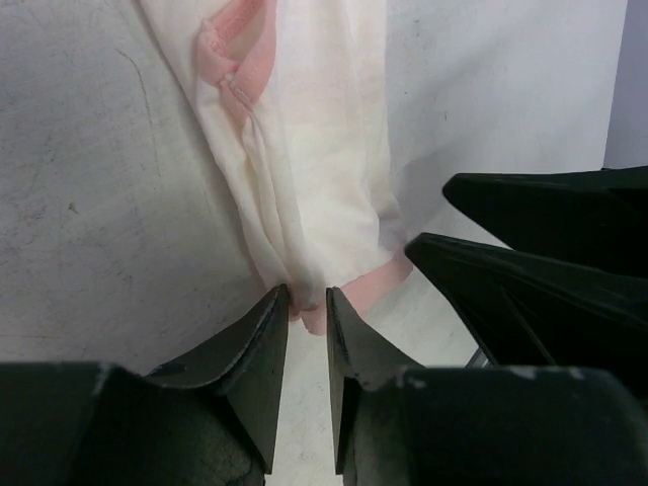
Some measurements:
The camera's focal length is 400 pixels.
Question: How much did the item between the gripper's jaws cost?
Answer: I can't tell its price from the photo.

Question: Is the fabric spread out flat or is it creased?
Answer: The fabric is creased, with folds running along its length.

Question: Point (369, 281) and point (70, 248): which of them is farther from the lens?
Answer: Point (369, 281).

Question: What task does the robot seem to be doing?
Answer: Handling or folding a cloth item

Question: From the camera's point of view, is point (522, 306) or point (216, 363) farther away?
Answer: Point (522, 306).

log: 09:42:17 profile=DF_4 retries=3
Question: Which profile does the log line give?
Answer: The log line gives the profile as DF_4.

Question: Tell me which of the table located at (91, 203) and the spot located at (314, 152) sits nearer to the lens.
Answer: The table.

